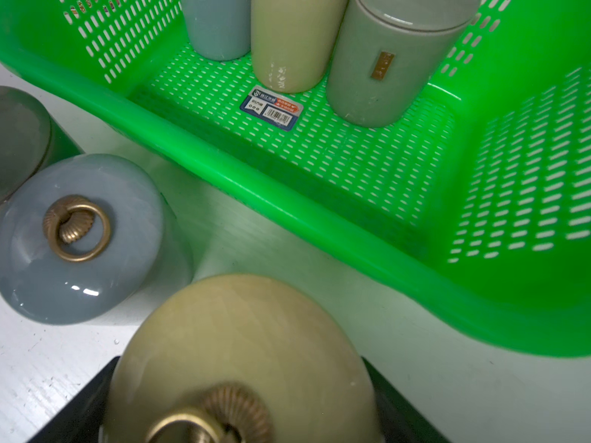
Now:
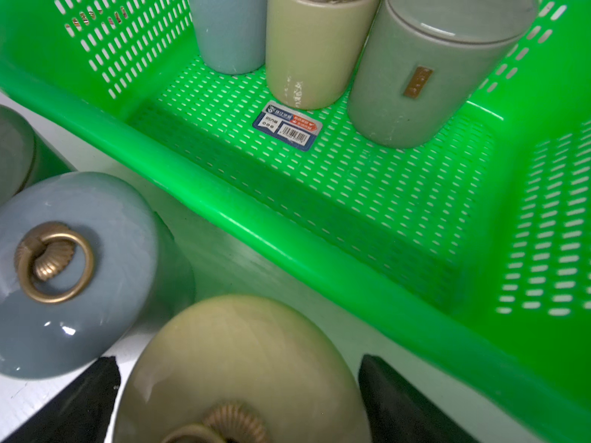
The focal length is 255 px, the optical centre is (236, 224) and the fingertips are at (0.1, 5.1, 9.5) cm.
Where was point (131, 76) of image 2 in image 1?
[125, 62]
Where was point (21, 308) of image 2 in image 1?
[49, 266]
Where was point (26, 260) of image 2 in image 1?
[54, 224]
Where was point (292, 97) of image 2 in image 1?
[276, 81]
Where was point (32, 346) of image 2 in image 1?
[57, 300]
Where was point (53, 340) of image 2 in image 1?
[74, 296]
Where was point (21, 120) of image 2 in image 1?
[35, 102]
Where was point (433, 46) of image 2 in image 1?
[393, 33]
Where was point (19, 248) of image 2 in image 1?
[48, 215]
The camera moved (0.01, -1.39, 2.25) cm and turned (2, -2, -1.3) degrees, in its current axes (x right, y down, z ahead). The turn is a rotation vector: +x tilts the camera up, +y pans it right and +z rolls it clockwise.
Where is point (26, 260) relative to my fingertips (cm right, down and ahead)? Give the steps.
Same point in image 1: (54, 224)
Lens distortion: small
Without the rotation = (54, 224) rotated by (-2, 2, 1.3) degrees = (67, 229)
Disparity in x = 67 - 26 = 41 px
Pixels from centre = 67 - 236 = -169 px
Depth = (focal length * move right - pixels from centre * move ahead) / disparity = (255 * 0.01 - (-169) * 2.25) / 41 = (2.55 - (-380.25)) / 41 = 382.8 / 41 = 9.3 cm
Right of the camera = (x - centre x) * depth / focal length = (26 - 236) * 9.3 / 255 = -7.7 cm
Down from the camera = (y - centre y) * depth / focal length = (260 - 224) * 9.3 / 255 = 1.3 cm
Offset = (right, down, depth) - fingertips = (-7.7, 1.3, 9.3) - (0.1, 5.1, 9.5) = (-7.8, -3.8, -0.2) cm
Between the fingers? no
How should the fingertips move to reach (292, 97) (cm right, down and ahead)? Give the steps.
Same point in image 1: (276, 81)
Lens distortion: small
Without the rotation = (276, 81) rotated by (-2, 2, 1.3) degrees = (287, 93)
Disparity in x = 287 - 292 = -5 px, too small to triangulate
Estimated depth ≈ 22.2 cm
Right of the camera ≈ 4.9 cm
Down from the camera ≈ -10.3 cm
Offset = (right, down, depth) - fingertips = (4.9, -10.3, 22.2) - (0.1, 5.1, 9.5) = (4.8, -15.4, 12.7) cm
Between the fingers? no
